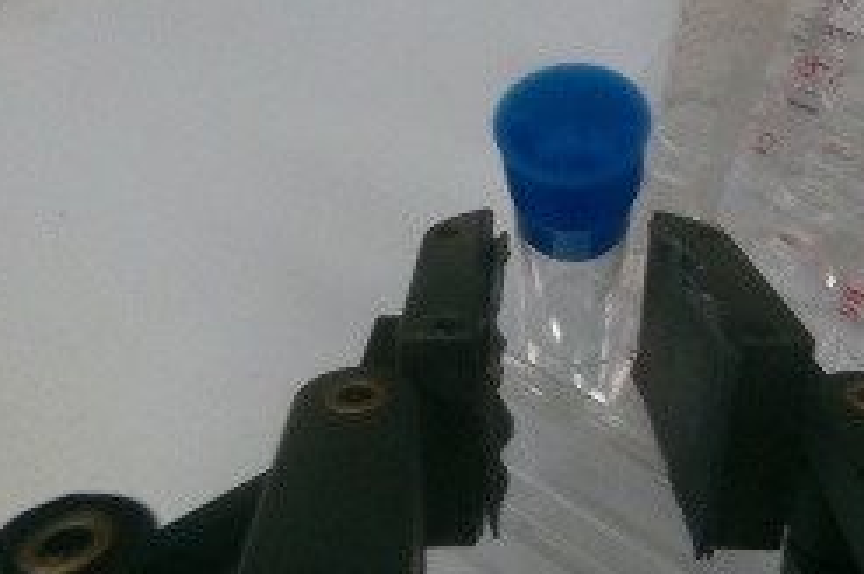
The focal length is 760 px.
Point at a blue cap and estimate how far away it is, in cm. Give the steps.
Position in the image: (571, 124)
Edge pixels: (509, 178), (642, 144)
Size in pixels = √((642 - 509)² + (178 - 144)²) = 137 px
Real size ≈ 1.2 cm
Depth = focal length · real size / size in pixels = 760 · 1.2 / 137 = 6.7 cm
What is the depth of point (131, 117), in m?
0.242
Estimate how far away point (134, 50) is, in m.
0.259
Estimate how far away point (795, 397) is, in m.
0.073
